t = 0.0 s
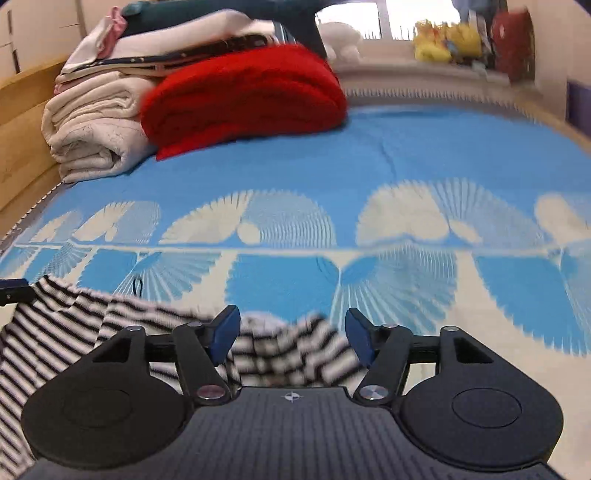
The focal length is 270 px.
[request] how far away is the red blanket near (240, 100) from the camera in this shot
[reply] From the viewpoint of this photo, the red blanket near (240, 100) is 61.1 cm away.
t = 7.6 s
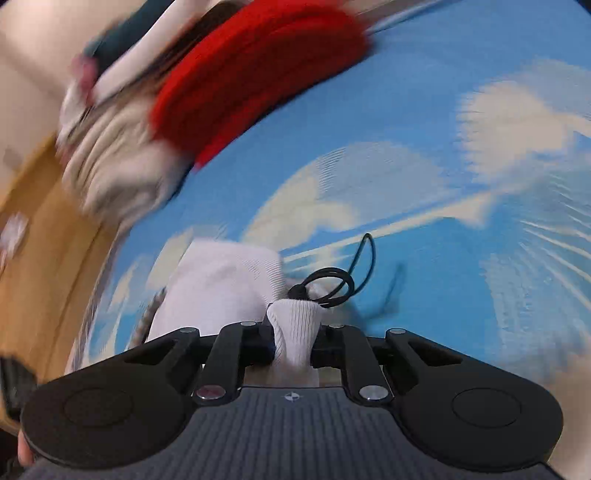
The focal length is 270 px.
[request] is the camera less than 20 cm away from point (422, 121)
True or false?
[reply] false
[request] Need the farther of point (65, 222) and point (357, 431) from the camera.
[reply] Of point (65, 222) and point (357, 431), the more distant from the viewpoint is point (65, 222).
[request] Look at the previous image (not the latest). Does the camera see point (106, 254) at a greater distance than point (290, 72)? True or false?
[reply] false
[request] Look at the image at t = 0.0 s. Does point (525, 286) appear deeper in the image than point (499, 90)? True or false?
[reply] false
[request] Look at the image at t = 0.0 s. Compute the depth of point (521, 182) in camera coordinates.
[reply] The estimated depth of point (521, 182) from the camera is 36.6 cm.
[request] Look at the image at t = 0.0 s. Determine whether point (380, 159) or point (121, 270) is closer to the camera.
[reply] When point (380, 159) and point (121, 270) are compared by distance to the camera, the closer is point (121, 270).
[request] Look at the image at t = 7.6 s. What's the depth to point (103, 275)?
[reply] Seen from the camera, point (103, 275) lies at a depth of 97.9 cm.
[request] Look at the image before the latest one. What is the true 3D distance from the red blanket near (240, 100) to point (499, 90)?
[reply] The distance separating the red blanket near (240, 100) and point (499, 90) is roughly 108.9 cm.
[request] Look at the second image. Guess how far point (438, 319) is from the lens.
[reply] From the lens, point (438, 319) is about 18.2 cm away.
